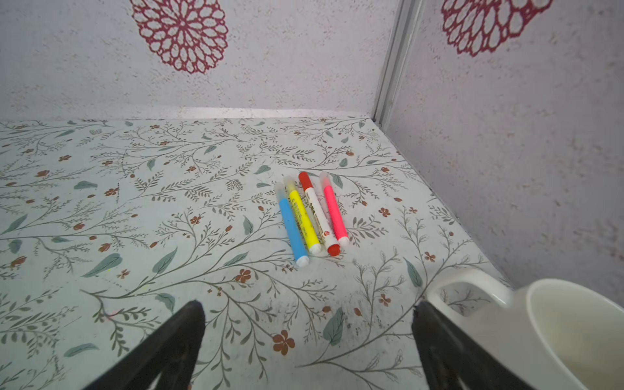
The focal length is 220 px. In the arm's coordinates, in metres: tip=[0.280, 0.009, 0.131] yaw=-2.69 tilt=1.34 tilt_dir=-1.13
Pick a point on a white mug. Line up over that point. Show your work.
White mug: at (549, 328)
Where the gripper would land: (302, 385)
Offset right in the image ≈ 0.194 m
Offset up in the image ≈ 0.024 m
Image right, in the arm's axes = (cos(yaw), sin(yaw)) = (cos(-2.69), sin(-2.69)) = (-0.900, -0.436)
Image up, in the arm's axes = (-sin(yaw), cos(yaw)) = (0.436, -0.900)
Move = offset right * image right + offset up * image up = 0.194 * (-0.900, -0.436) + 0.024 * (0.436, -0.900) = (-0.164, -0.106) m
Target = tip + move = (0.280, 0.009) + (-0.164, -0.106) = (0.116, -0.097) m
Length of the move = sqrt((-0.164)^2 + (-0.106)^2) = 0.195 m
Lined up to begin with (within 0.02 m)? 0.195 >= 0.02, so no
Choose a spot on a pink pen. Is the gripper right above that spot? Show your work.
Pink pen: at (326, 183)
Where the gripper would land: (302, 385)
Offset right in the image ≈ 0.034 m
Offset up in the image ≈ 0.228 m
Image right, in the arm's axes = (cos(yaw), sin(yaw)) = (cos(-2.69), sin(-2.69)) = (-0.900, -0.436)
Image up, in the arm's axes = (-sin(yaw), cos(yaw)) = (0.436, -0.900)
Move = offset right * image right + offset up * image up = 0.034 * (-0.900, -0.436) + 0.228 * (0.436, -0.900) = (0.069, -0.220) m
Target = tip + move = (0.280, 0.009) + (0.069, -0.220) = (0.349, -0.211) m
Length of the move = sqrt(0.069^2 + (-0.220)^2) = 0.231 m
Lined up (within 0.02 m)? 0.231 >= 0.02, so no
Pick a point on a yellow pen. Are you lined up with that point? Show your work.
Yellow pen: at (302, 217)
Where the gripper would land: (302, 385)
Offset right in the image ≈ -0.002 m
Offset up in the image ≈ 0.159 m
Image right, in the arm's axes = (cos(yaw), sin(yaw)) = (cos(-2.69), sin(-2.69)) = (-0.900, -0.436)
Image up, in the arm's axes = (-sin(yaw), cos(yaw)) = (0.436, -0.900)
Move = offset right * image right + offset up * image up = -0.002 * (-0.900, -0.436) + 0.159 * (0.436, -0.900) = (0.071, -0.142) m
Target = tip + move = (0.280, 0.009) + (0.071, -0.142) = (0.351, -0.133) m
Length of the move = sqrt(0.071^2 + (-0.142)^2) = 0.159 m
Lined up (within 0.02 m)? 0.159 >= 0.02, so no
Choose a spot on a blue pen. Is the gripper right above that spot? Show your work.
Blue pen: at (300, 252)
Where the gripper would land: (302, 385)
Offset right in the image ≈ -0.004 m
Offset up in the image ≈ 0.106 m
Image right, in the arm's axes = (cos(yaw), sin(yaw)) = (cos(-2.69), sin(-2.69)) = (-0.900, -0.436)
Image up, in the arm's axes = (-sin(yaw), cos(yaw)) = (0.436, -0.900)
Move = offset right * image right + offset up * image up = -0.004 * (-0.900, -0.436) + 0.106 * (0.436, -0.900) = (0.050, -0.094) m
Target = tip + move = (0.280, 0.009) + (0.050, -0.094) = (0.330, -0.085) m
Length of the move = sqrt(0.050^2 + (-0.094)^2) = 0.106 m
Lined up (within 0.02 m)? 0.106 >= 0.02, so no
